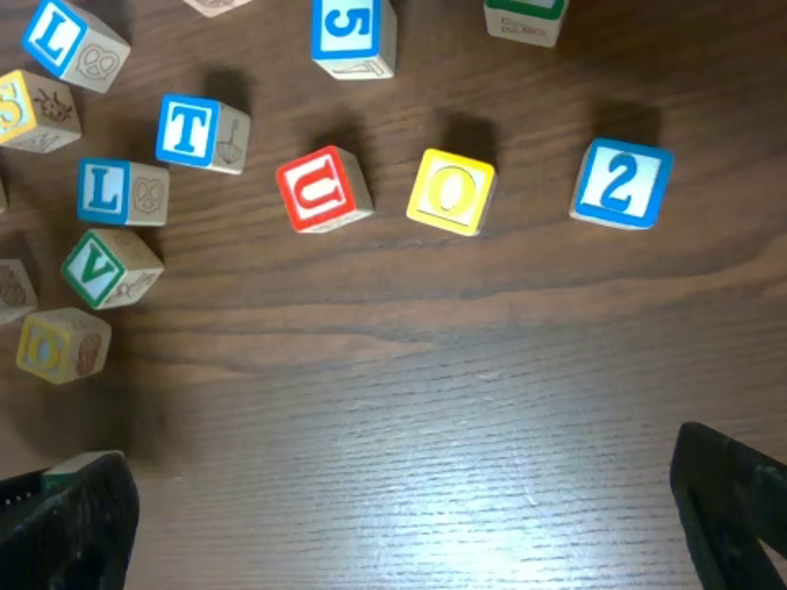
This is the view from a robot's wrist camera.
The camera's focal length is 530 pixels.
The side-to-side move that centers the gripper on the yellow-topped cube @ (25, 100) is 7 inches to the left.
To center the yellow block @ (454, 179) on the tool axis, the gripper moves 1 inch to the right and 1 inch up.
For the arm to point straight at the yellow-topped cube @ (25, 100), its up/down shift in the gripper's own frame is 2 inches up.
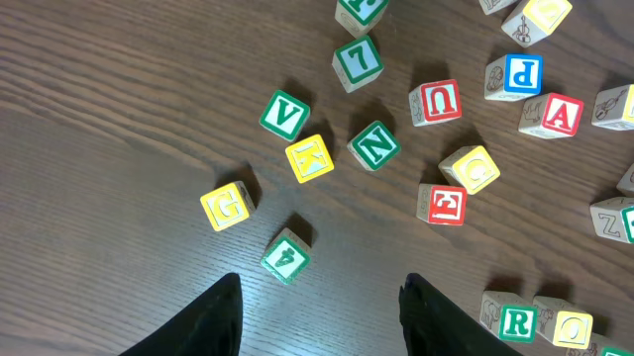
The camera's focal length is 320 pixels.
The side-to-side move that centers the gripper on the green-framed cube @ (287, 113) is 1 inch to the left.
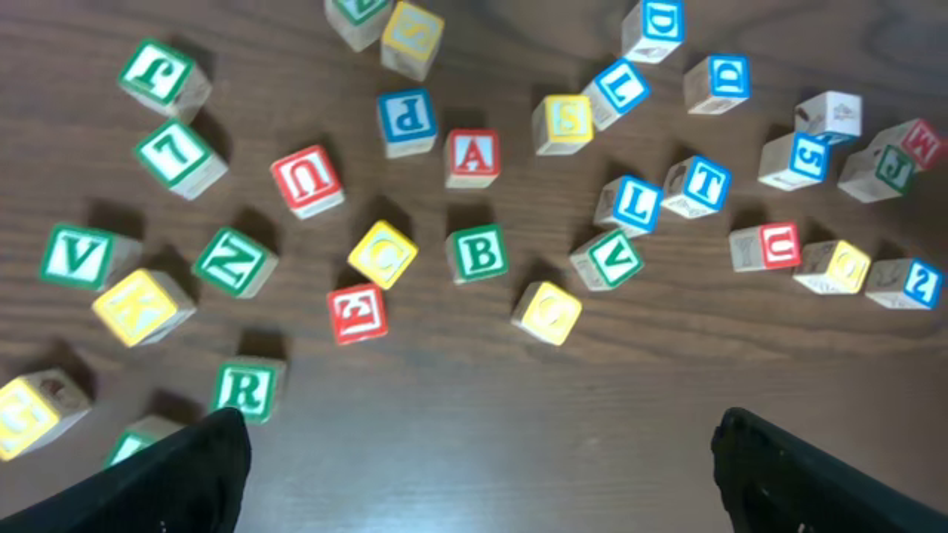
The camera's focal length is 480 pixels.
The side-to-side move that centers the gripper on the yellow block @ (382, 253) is 2 inches to the left.
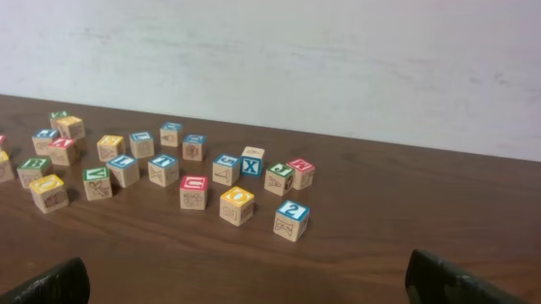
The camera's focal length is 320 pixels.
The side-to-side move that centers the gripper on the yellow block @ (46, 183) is 9 inches to the left.
